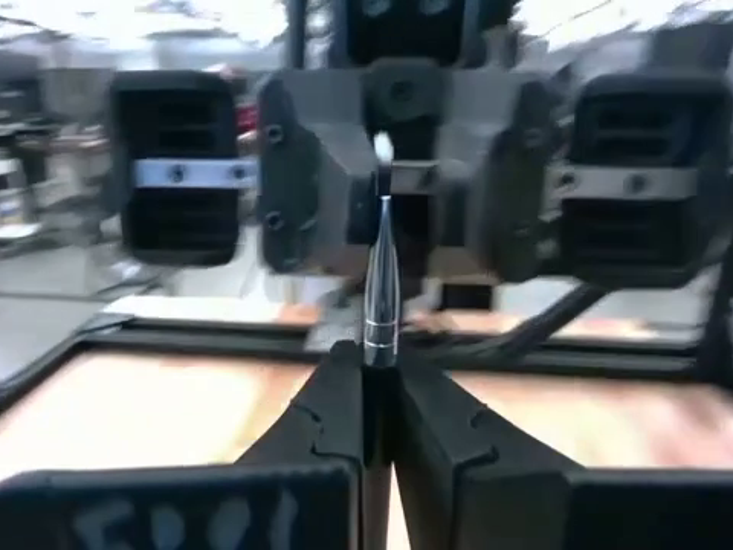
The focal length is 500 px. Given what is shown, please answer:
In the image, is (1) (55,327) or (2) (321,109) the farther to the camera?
(1) (55,327)

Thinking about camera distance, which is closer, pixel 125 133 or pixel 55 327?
pixel 125 133

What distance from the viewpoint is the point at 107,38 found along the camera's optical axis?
3.750 m

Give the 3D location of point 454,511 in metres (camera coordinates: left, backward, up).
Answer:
(-0.011, -0.062, -0.030)

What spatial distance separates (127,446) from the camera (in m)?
0.416

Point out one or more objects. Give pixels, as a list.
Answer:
- thin dark makeup brush (379,262)
- silvery band (379,332)

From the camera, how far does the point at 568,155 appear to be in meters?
0.157

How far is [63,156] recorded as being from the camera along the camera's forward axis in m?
3.823

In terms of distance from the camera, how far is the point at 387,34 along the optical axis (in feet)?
0.546

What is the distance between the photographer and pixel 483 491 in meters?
0.054

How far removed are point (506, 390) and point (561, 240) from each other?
0.405 meters

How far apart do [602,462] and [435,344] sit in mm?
217

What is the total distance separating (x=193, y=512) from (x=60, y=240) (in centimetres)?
449.8

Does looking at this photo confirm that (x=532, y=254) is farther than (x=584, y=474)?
Yes

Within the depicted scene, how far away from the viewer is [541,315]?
56.5 cm

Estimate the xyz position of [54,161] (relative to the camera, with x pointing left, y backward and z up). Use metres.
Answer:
(2.503, -3.785, 0.913)

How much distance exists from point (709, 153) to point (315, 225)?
11.6 centimetres

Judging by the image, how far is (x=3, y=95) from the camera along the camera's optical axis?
3490 mm
